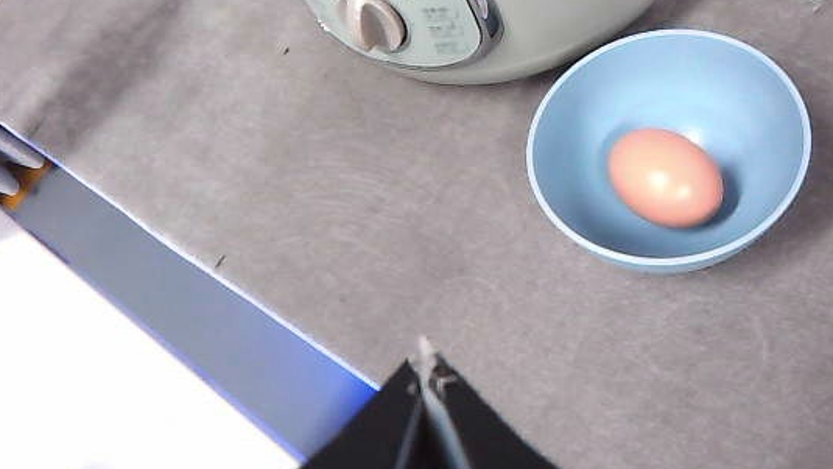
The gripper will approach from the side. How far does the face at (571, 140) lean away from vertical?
26°

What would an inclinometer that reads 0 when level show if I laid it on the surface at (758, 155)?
60°

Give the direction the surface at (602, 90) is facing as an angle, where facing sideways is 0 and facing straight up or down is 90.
21°

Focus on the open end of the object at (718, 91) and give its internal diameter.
0.11 m

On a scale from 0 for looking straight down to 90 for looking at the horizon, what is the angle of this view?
30°

